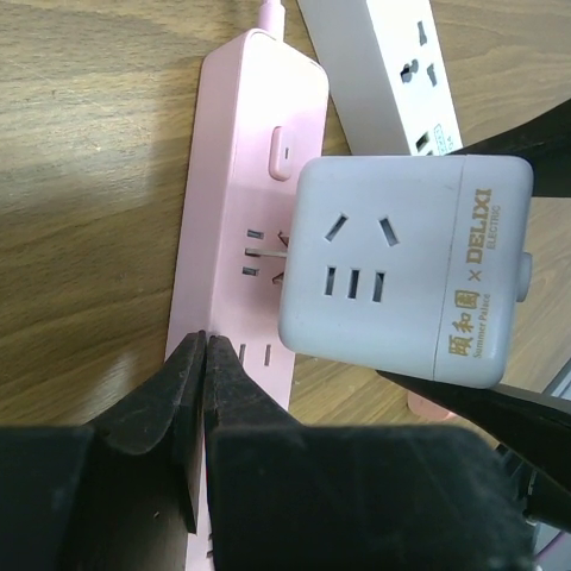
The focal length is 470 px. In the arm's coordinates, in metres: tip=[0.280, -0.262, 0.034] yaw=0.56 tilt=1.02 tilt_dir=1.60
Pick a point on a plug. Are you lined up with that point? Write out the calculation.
Plug: at (408, 264)
Going straight down, the gripper lands at: (163, 333)
Error right in the image ≈ 0.017 m
Error up in the image ≈ 0.025 m
Image right, in the arm's axes = (cos(yaw), sin(yaw)) = (cos(0.56), sin(0.56)) = (0.847, 0.531)
Image up, in the arm's axes = (-sin(yaw), cos(yaw)) = (-0.531, 0.847)
Move = error right × image right + error up × image up = 0.017 × (0.847, 0.531) + 0.025 × (-0.531, 0.847) = (0.001, 0.030) m
New position = tip + move = (0.280, -0.262) + (0.001, 0.030) = (0.281, -0.232) m
Length of the move = √(0.001² + 0.030²) = 0.030 m
Lined up (within 0.02 m)? 0.030 ≥ 0.02, so no
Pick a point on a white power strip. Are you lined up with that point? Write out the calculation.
White power strip: at (377, 46)
Going straight down, the gripper lands at: (163, 333)
Error right in the image ≈ 0.082 m
Error up in the image ≈ 0.112 m
Image right, in the arm's axes = (cos(yaw), sin(yaw)) = (cos(0.56), sin(0.56)) = (0.847, 0.531)
Image up, in the arm's axes = (-sin(yaw), cos(yaw)) = (-0.531, 0.847)
Move = error right × image right + error up × image up = 0.082 × (0.847, 0.531) + 0.112 × (-0.531, 0.847) = (0.010, 0.138) m
New position = tip + move = (0.280, -0.262) + (0.010, 0.138) = (0.290, -0.124) m
Length of the move = √(0.010² + 0.138²) = 0.138 m
Lined up (within 0.02 m)? 0.138 ≥ 0.02, so no
